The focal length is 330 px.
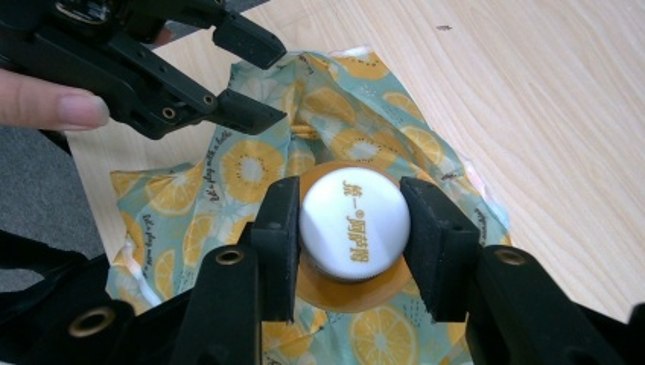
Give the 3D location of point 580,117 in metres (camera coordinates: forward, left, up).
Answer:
(0.311, -0.245, 0.061)

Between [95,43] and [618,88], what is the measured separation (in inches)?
16.71

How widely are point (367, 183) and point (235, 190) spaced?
150mm

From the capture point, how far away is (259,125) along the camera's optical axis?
0.609 ft

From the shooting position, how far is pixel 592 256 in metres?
0.281

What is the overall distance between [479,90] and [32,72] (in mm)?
329

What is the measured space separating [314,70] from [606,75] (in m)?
0.300

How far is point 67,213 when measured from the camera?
0.924 meters

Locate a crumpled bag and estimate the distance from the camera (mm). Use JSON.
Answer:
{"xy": [251, 172], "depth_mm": 232}

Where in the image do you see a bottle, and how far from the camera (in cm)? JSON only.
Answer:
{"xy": [350, 292], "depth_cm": 10.5}

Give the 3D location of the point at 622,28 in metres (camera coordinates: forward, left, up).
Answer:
(0.335, -0.306, 0.156)

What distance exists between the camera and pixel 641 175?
0.298 meters

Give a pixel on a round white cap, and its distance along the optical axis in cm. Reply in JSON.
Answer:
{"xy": [353, 225], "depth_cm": 9.0}

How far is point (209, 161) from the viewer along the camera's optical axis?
0.217m

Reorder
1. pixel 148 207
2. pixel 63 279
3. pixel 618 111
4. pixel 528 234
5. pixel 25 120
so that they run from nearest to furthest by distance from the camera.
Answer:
1. pixel 25 120
2. pixel 148 207
3. pixel 528 234
4. pixel 618 111
5. pixel 63 279

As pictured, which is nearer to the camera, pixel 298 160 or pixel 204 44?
pixel 298 160

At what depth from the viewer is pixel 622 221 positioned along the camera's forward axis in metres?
0.288

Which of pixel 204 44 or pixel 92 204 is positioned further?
pixel 204 44

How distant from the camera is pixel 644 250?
0.282 metres

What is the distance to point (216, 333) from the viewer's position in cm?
5.0
